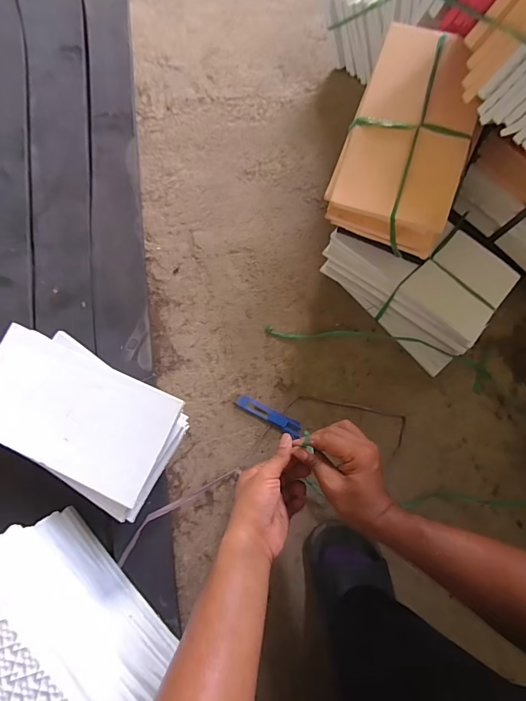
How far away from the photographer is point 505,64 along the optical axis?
1.391 feet

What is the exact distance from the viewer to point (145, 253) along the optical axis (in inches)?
29.85

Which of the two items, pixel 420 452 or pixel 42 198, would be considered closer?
pixel 420 452

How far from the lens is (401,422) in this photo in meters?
0.669

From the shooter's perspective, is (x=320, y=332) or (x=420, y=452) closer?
(x=420, y=452)

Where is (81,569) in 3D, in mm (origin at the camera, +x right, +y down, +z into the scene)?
(-251, 303, 526)

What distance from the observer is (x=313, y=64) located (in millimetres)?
883

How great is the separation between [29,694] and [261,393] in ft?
1.537

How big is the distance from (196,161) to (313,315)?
0.428m

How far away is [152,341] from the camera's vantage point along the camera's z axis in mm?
712

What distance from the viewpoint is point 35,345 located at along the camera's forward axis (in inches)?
21.93

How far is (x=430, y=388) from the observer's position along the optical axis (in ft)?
2.246

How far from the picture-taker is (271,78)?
87.6 centimetres

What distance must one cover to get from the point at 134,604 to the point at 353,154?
2.352 ft

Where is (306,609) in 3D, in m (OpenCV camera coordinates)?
(0.068, 0.405, 0.592)

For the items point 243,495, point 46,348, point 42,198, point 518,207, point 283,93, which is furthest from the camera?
point 283,93

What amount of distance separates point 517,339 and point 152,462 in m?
0.681

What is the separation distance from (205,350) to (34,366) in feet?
0.914

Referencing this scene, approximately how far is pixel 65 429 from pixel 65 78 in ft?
2.655

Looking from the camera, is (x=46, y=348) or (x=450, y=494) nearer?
(x=46, y=348)

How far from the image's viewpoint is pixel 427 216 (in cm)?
50.6

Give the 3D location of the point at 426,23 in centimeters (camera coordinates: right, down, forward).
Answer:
(19.1, -38.3, 44.5)

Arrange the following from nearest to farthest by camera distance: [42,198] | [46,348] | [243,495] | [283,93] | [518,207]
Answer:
1. [243,495]
2. [46,348]
3. [518,207]
4. [42,198]
5. [283,93]
